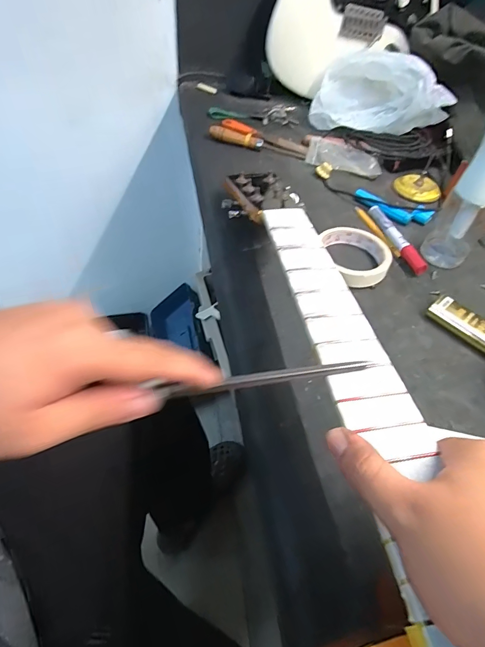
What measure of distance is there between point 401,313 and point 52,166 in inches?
64.20

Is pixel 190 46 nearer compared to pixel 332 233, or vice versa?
pixel 332 233

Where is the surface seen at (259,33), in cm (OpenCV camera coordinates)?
(3.7, -61.2, 80.2)

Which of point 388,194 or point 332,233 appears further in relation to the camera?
point 388,194

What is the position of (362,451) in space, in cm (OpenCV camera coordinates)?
(6.6, 7.1, 21.0)

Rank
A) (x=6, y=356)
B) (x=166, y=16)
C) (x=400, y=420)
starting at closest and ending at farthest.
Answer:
1. (x=6, y=356)
2. (x=400, y=420)
3. (x=166, y=16)

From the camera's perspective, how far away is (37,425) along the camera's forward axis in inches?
7.45

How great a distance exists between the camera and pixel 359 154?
643mm

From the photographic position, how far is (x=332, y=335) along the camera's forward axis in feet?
0.949

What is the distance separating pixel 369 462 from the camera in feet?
0.666

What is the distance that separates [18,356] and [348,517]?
0.257 m

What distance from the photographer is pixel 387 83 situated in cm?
67.2

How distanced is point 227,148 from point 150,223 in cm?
49.8

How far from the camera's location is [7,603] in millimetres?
306

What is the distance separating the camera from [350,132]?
0.680 m

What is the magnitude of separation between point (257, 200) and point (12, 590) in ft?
1.446

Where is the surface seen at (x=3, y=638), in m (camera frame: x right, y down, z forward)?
(-0.178, 0.234, 0.283)

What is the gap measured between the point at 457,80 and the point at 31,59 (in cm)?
121.4

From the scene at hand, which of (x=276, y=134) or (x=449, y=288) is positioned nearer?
(x=449, y=288)

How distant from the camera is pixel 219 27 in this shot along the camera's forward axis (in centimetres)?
80.9

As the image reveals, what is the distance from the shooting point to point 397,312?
434 mm

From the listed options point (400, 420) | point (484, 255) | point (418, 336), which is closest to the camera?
point (400, 420)
